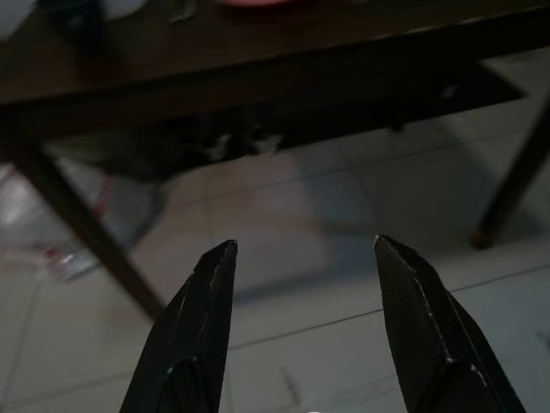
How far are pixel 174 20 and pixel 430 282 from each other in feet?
2.164

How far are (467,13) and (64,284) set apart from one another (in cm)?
125.2

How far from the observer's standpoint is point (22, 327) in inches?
40.61

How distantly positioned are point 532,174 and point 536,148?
0.079 metres

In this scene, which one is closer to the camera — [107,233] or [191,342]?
[191,342]

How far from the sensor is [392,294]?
97mm

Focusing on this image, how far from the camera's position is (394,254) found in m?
0.098

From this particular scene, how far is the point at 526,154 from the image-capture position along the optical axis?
839 millimetres

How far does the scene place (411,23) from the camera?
0.502 meters

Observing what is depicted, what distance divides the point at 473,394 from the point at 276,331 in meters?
0.931

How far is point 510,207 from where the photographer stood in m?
0.942

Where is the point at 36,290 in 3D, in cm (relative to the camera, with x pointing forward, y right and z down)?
(111.4, -76.9, 27.0)

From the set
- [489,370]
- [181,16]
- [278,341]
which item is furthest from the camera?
[278,341]

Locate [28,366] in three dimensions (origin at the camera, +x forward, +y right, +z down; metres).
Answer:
(0.952, -0.676, 0.438)

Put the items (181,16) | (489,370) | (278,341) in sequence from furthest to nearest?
(278,341) → (181,16) → (489,370)

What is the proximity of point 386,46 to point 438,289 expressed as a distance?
49.0 cm

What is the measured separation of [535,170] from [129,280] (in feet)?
3.354

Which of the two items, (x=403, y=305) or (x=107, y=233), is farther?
(x=107, y=233)

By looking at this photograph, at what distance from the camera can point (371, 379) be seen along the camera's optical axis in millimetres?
852

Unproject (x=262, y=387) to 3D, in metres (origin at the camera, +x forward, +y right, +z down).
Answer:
(0.864, -0.038, 0.449)

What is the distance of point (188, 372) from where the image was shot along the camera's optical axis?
68 mm

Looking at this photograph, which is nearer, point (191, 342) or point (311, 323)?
point (191, 342)

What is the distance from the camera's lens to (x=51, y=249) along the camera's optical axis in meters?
1.095
